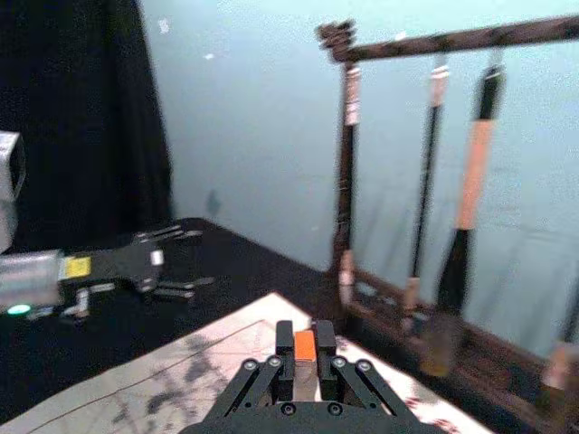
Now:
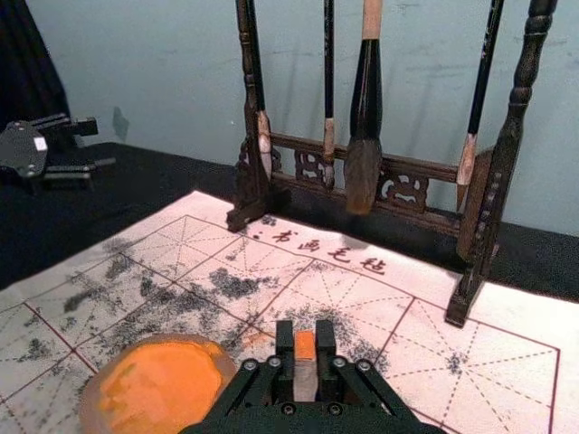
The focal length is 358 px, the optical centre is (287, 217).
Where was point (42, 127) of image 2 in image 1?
[160, 239]
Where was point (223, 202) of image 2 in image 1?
[297, 311]
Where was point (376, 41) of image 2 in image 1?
[468, 231]
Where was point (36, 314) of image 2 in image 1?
[124, 410]
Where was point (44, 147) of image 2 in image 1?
[159, 262]
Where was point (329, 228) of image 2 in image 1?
[400, 367]
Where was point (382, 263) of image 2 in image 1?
[454, 429]
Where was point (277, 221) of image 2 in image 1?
[348, 346]
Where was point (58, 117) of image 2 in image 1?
[172, 230]
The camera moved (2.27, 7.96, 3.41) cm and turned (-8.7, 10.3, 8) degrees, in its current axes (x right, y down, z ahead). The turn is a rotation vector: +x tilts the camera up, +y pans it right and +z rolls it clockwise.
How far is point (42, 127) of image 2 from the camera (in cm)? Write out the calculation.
Same point in image 1: (160, 239)
Lens distortion: small
Corrected for the turn = (160, 239) rotated by (8.7, -10.3, -8) degrees = (83, 208)
Disparity in y = 208 - 127 = 81 px
Pixels from centre = 208 - 217 = -9 px
Depth = (focal length * move down - pixels from centre * move ahead) / disparity = (358 * 7.96 - (-9) * 3.41) / 81 = (2849.68 - (-30.69)) / 81 = 2880.37 / 81 = 35.6 cm
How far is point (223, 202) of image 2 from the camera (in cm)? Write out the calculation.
Same point in image 1: (297, 311)
Lens distortion: small
Corrected for the turn = (297, 311) rotated by (8.7, -10.3, -8) degrees = (242, 257)
Disparity in y = 257 - 202 = 55 px
Pixels from centre = 257 - 217 = 40 px
Depth = (focal length * move down - pixels from centre * move ahead) / disparity = (358 * 7.96 - 40 * 3.41) / 55 = (2849.68 - 136.4) / 55 = 2713.28 / 55 = 49.3 cm
